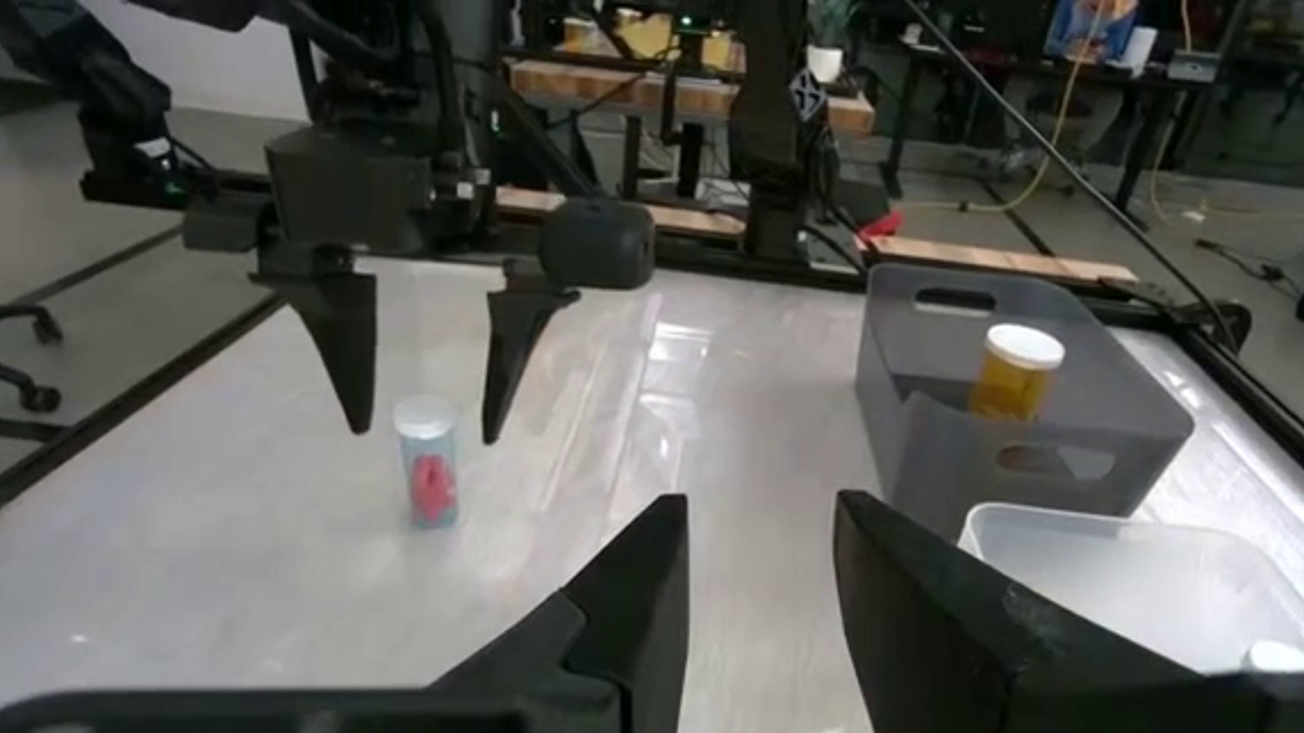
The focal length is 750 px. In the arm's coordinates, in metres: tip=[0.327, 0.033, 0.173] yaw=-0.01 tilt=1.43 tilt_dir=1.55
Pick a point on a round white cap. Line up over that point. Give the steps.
Round white cap: at (424, 417)
Going straight down, the gripper lands: below the picture
Error right in the picture ≈ -0.126 m
Error up in the picture ≈ 0.199 m
Picture right, in the arm's axes = (cos(yaw), sin(yaw)) = (cos(-0.01), sin(-0.01)) = (1.000, -0.010)
Picture up, in the arm's axes = (-sin(yaw), cos(yaw)) = (0.010, 1.000)
Move = error right × picture right + error up × picture up = -0.126 × (1.000, -0.010) + 0.199 × (0.010, 1.000) = (-0.124, 0.200) m
Goal = tip + move = (0.327, 0.033) + (-0.124, 0.200) = (0.203, 0.233) m
Distance to move = √((-0.124)² + 0.200²) = 0.235 m
Lined up to begin with (within 0.02 m)? 0.235 ≥ 0.02, so no
